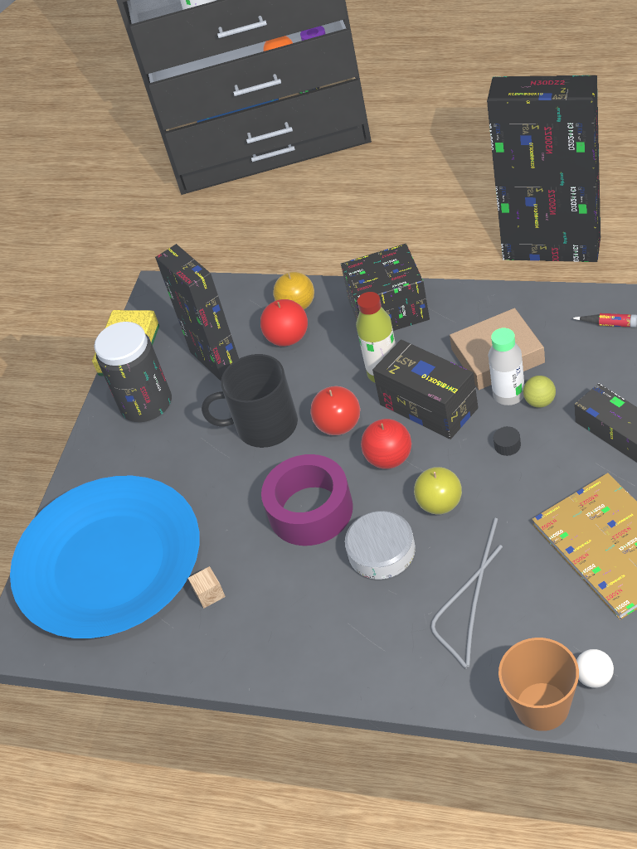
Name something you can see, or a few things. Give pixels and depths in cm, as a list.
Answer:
- mug (260, 414): 174.9 cm
- ball (539, 391): 172.8 cm

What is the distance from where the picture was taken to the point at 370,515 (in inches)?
64.98

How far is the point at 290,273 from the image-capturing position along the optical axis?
193.8 cm

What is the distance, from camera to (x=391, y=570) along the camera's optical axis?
1.61m

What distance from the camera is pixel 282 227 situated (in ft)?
11.44

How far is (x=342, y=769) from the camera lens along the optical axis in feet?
8.07

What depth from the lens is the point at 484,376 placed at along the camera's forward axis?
5.846 feet

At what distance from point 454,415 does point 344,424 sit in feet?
0.48

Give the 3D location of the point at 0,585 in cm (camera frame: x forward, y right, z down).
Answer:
(288.4, -69.8, 35.4)

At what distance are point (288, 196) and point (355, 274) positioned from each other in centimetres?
174.4

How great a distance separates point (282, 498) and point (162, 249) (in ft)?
6.30

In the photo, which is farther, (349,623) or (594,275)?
(594,275)

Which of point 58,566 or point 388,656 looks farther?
point 58,566

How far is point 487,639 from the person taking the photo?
154.7 centimetres

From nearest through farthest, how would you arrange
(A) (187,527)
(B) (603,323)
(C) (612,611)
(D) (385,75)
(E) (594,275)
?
(C) (612,611), (A) (187,527), (B) (603,323), (E) (594,275), (D) (385,75)

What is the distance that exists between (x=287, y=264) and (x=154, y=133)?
76.0cm

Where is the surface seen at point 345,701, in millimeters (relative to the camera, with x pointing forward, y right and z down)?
(1529, 31, 322)

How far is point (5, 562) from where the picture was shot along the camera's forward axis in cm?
292.3
